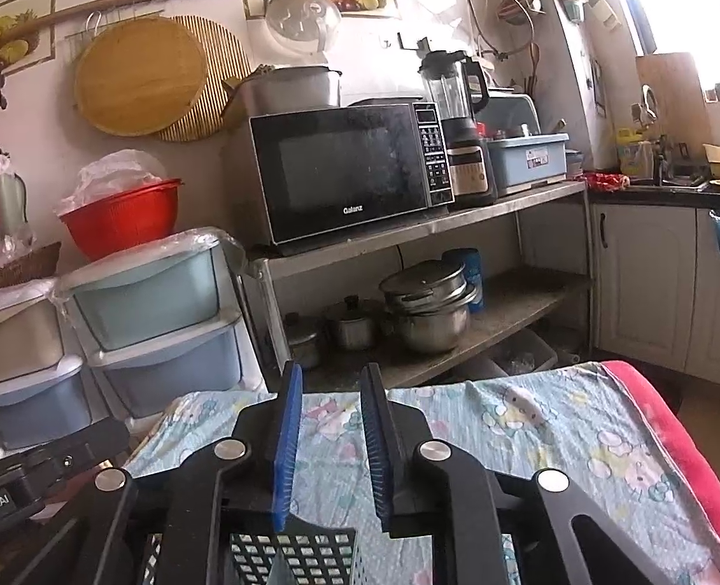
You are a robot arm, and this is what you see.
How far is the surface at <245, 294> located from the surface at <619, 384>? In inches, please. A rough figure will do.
It's about 29 in.
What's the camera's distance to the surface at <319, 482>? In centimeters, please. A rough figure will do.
The camera is 43 cm from the surface at <319, 482>.
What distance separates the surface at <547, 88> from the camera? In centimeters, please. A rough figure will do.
It's roughly 140 cm from the lens.
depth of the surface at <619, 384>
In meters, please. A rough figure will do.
Approximately 0.47 m.
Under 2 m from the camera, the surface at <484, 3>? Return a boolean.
true
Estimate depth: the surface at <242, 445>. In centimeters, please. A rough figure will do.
About 8 cm.
